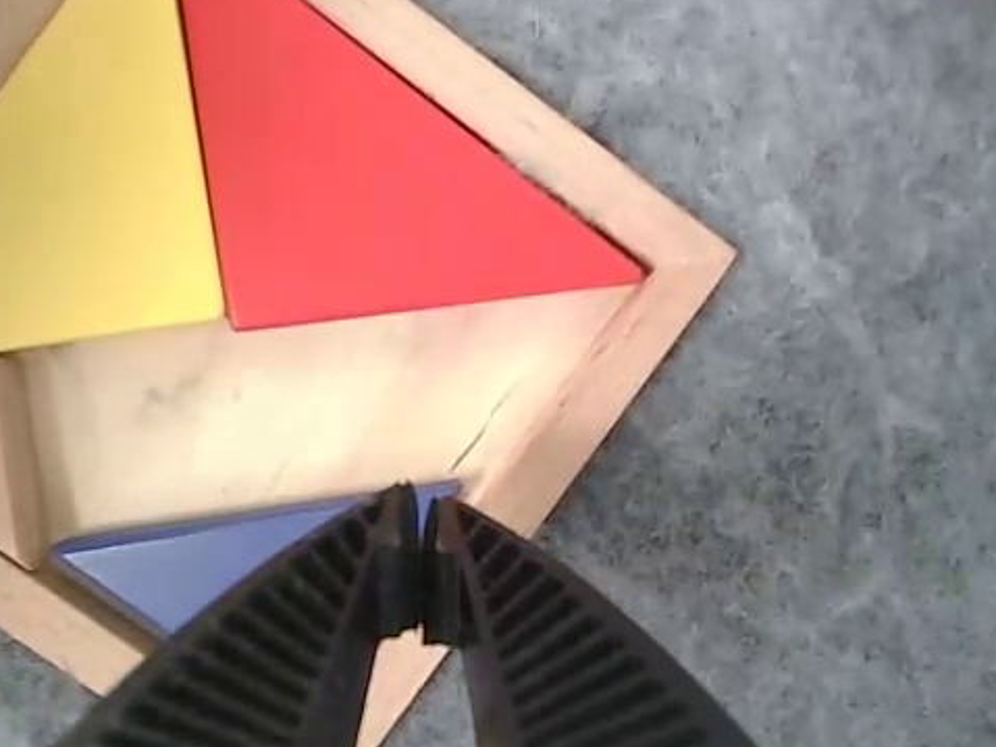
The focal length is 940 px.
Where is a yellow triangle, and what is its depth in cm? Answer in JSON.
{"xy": [61, 229], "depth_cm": 15.4}
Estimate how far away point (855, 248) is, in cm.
17.0
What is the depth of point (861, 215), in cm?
17.0
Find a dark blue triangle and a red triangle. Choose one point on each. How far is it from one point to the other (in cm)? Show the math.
Dark blue triangle: at (163, 573), depth ~ 15.9 cm
Red triangle: at (356, 198), depth ~ 15.6 cm
Offset in the image plane ~ 7.1 cm
Depth offset = 15.9 - 15.6 = 0.3 cm
Straight-line distance = sqrt(offset in the image plane**2 + depth offset**2) = sqrt(7.1**2 + 0.3**2) = 7.1 cm
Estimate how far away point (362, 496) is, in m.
0.17
